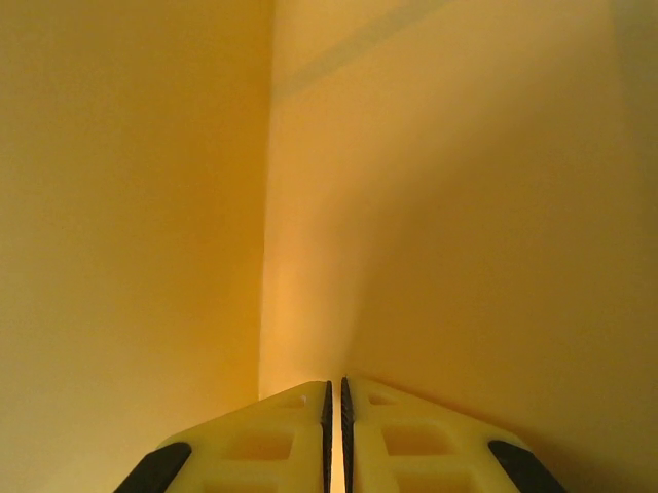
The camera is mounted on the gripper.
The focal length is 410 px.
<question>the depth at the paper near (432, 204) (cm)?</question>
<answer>7.4 cm.</answer>
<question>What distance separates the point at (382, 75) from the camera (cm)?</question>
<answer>7.6 cm.</answer>
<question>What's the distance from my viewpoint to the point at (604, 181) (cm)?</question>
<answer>5.4 cm.</answer>
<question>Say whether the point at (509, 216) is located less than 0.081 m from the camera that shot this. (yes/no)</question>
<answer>Yes.</answer>
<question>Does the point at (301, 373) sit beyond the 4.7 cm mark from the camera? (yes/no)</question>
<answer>Yes.</answer>
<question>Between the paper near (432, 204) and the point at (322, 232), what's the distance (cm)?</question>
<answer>3.0 cm.</answer>
